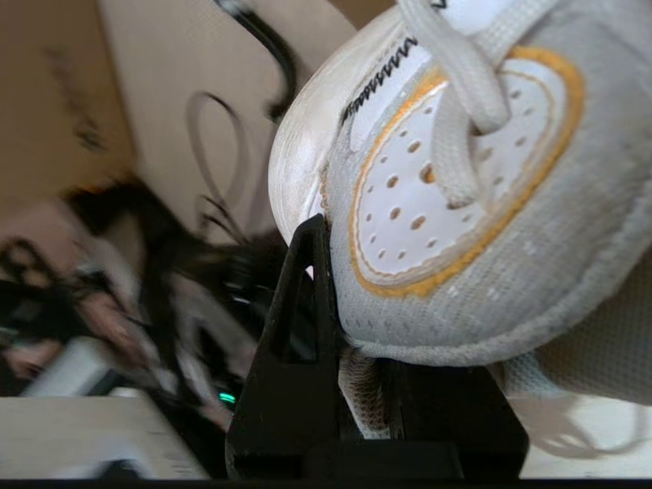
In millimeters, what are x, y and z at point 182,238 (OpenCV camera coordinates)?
(-422, -19, 1272)

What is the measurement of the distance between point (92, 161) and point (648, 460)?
130.0cm

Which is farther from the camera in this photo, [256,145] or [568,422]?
[256,145]

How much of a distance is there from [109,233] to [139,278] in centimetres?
18.8

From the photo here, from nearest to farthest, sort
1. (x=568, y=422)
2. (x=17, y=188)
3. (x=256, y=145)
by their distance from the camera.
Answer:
(x=568, y=422), (x=256, y=145), (x=17, y=188)

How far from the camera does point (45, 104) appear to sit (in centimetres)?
99.2

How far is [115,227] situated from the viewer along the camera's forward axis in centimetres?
123.5

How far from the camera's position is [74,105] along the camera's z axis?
104.4 cm

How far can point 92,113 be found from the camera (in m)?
1.09

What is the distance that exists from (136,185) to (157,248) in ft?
0.91

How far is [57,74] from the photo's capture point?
96.8 centimetres

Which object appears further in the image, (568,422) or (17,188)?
(17,188)

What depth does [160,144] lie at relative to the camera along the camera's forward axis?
44.34 inches

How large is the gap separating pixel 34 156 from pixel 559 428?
4.001 ft

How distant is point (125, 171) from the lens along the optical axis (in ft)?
4.22

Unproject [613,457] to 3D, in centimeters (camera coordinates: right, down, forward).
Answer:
(33.4, 24.7, 51.1)

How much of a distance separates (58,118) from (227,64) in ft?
1.95

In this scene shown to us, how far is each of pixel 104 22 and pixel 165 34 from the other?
28.5 centimetres

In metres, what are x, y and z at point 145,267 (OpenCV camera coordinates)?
(-0.492, 0.064, 1.172)

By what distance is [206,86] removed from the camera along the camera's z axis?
2.580 ft

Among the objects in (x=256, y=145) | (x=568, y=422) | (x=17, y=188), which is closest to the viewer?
(x=568, y=422)

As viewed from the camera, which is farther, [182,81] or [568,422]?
[182,81]

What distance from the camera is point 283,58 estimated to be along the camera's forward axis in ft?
1.80
